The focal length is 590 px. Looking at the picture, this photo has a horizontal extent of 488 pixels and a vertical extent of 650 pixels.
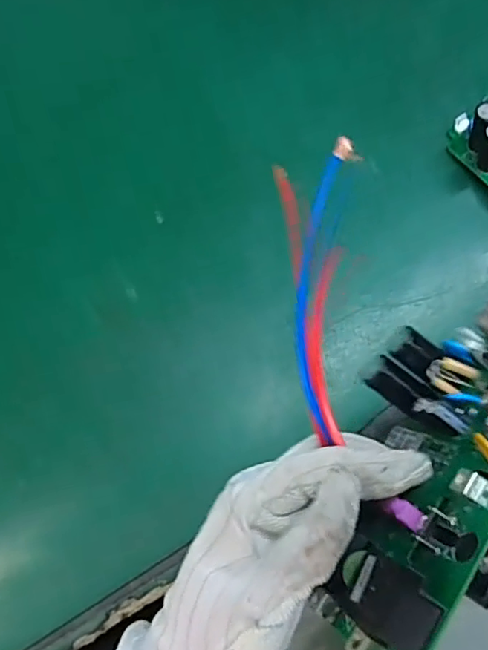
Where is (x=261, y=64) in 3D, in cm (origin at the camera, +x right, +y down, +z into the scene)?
(1.6, -22.0, 50.6)

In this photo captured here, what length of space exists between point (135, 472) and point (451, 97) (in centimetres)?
38.6

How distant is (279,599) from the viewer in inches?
8.12

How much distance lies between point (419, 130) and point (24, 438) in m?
0.385

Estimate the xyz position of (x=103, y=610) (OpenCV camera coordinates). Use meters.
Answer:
(-0.094, 0.194, 0.400)

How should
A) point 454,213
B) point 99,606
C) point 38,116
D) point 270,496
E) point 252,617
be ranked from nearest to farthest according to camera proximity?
point 252,617
point 270,496
point 99,606
point 454,213
point 38,116

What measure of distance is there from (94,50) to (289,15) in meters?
0.169

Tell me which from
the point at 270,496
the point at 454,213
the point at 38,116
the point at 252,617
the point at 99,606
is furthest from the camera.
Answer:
the point at 38,116

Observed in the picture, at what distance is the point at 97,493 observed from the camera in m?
0.427

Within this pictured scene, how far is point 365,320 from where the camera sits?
435 millimetres

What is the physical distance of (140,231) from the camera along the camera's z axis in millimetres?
467

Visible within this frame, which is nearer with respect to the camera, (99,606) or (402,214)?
(99,606)

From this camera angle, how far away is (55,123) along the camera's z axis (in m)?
0.500

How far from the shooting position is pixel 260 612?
206 mm

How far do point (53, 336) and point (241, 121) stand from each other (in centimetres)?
22.9

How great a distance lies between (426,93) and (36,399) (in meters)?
0.390

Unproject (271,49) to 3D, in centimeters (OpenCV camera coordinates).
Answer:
(2.5, -23.4, 50.8)

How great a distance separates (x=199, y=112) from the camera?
498 millimetres

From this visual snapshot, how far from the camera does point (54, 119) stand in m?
0.501

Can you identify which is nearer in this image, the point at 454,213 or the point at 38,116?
the point at 454,213

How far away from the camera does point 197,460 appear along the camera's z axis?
434 millimetres

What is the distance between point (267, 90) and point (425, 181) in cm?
15.3

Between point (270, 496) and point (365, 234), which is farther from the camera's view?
point (365, 234)
